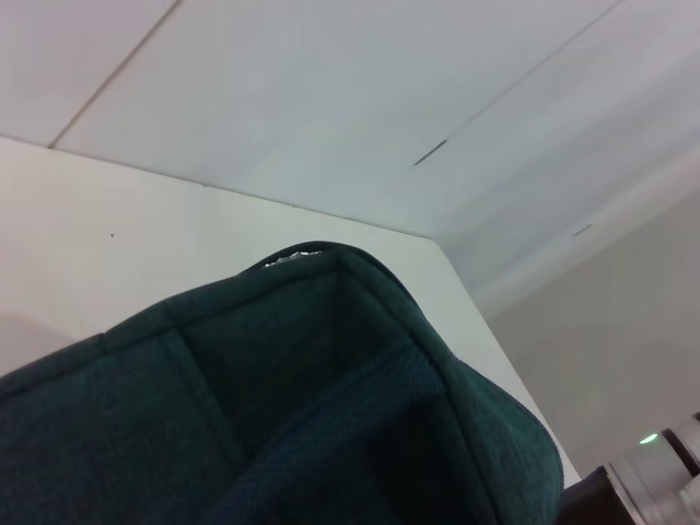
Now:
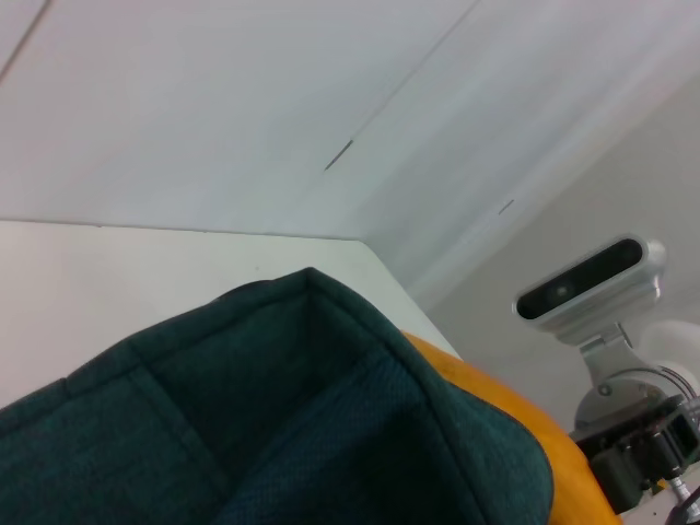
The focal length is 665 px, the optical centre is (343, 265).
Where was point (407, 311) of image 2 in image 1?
[468, 315]
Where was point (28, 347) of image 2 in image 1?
[132, 283]
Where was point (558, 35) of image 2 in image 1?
[667, 67]
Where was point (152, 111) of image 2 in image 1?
[270, 87]
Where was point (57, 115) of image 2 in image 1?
[189, 79]
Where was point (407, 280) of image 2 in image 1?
[470, 287]
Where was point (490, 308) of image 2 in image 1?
[548, 330]
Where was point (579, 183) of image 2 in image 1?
[661, 218]
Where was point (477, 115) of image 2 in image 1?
[571, 134]
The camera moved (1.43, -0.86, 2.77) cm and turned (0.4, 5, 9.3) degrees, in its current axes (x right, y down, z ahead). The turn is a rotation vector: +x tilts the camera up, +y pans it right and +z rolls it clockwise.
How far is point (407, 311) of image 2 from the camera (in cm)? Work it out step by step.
In image 1: (468, 315)
Lens distortion: small
Corrected for the turn = (468, 315) rotated by (-0.4, -5, -9.3) degrees = (416, 303)
Parallax in x = 416 - 407 = 9 px, too small to triangulate
Depth: about 91.2 cm
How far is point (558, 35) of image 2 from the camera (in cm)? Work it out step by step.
In image 1: (667, 67)
Lens distortion: small
Corrected for the turn = (667, 67) rotated by (-0.4, -5, -9.3) degrees = (564, 36)
Parallax in x = 564 - 558 = 6 px, too small to triangulate
Depth: about 77.5 cm
